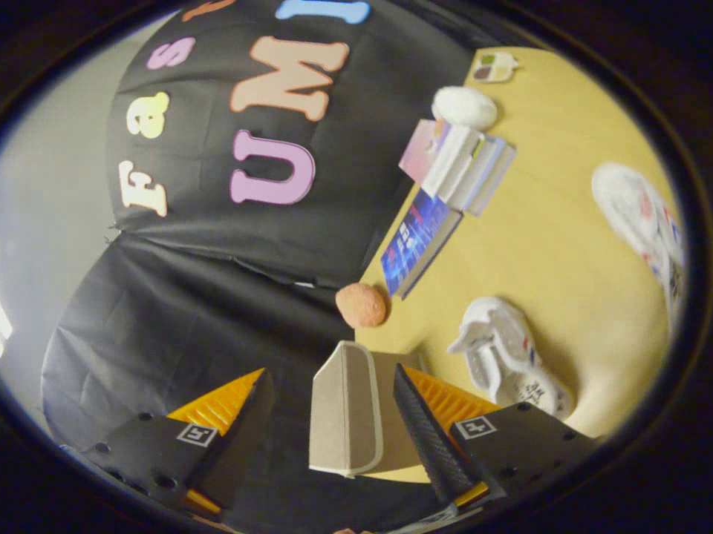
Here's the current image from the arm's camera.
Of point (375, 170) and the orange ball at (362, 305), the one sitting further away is point (375, 170).
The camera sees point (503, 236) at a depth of 34.9cm.
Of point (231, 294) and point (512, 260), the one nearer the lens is point (512, 260).
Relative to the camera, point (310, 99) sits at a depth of 58.1cm.
